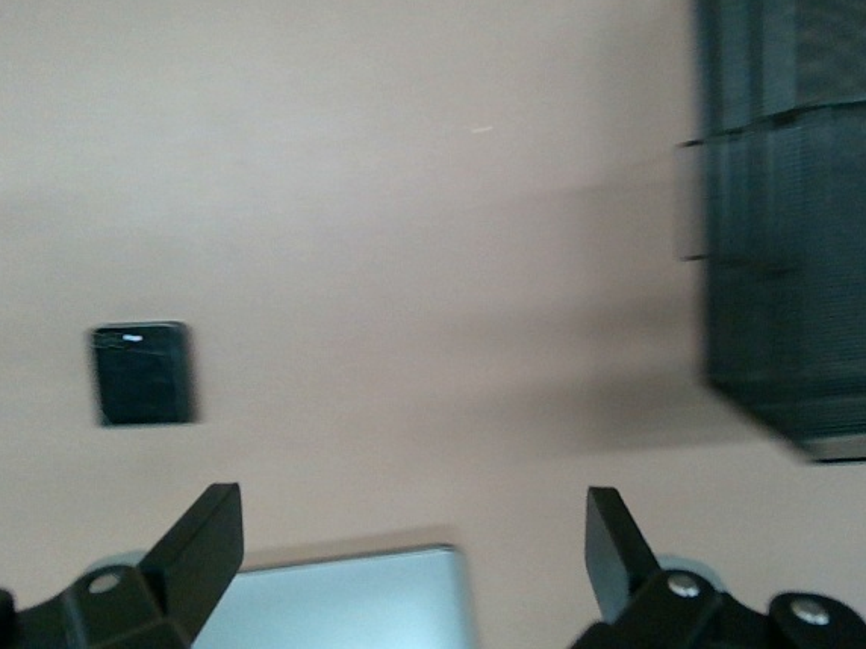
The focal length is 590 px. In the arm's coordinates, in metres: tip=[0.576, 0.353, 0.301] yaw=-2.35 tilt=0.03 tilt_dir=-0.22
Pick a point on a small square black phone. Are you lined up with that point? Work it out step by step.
Small square black phone: pixel (143, 372)
Spot straight below the gripper: (448, 329)
Offset right in the image ~ -0.243 m
Offset up in the image ~ -0.029 m
Image right, in the arm's axes = (cos(yaw), sin(yaw)) = (cos(-2.35), sin(-2.35)) = (-0.703, -0.711)
Image up, in the arm's axes = (-sin(yaw), cos(yaw)) = (0.711, -0.703)
Move = offset right * image right + offset up * image up = -0.243 * (-0.703, -0.711) + (-0.029) * (0.711, -0.703) = (0.150, 0.193) m
Goal = tip + move = (0.576, 0.353) + (0.150, 0.193) = (0.726, 0.546) m
Length of the move = sqrt(0.150**2 + 0.193**2) = 0.244 m
Lined up (within 0.02 m)? 0.244 >= 0.02, so no
